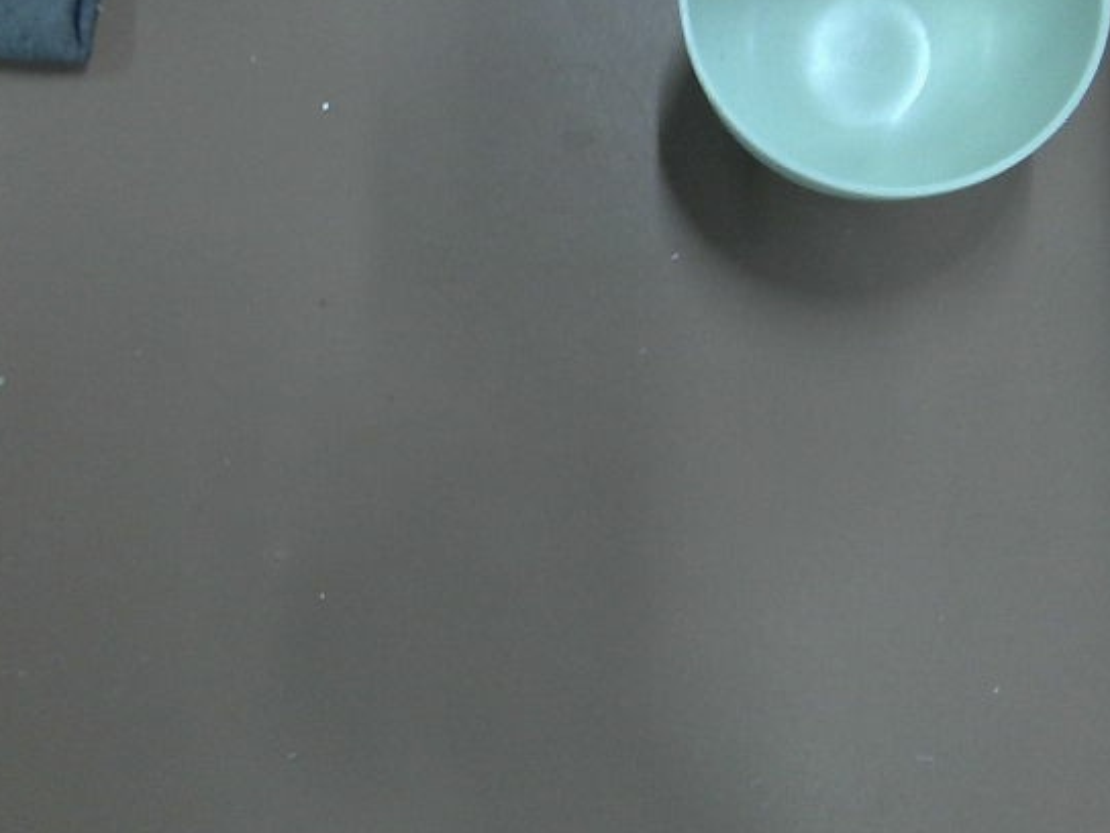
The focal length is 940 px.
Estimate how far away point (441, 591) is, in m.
0.341
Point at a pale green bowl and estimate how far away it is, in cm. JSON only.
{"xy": [898, 15], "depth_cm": 34.6}
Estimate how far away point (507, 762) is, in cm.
33.4
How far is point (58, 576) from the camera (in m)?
0.349
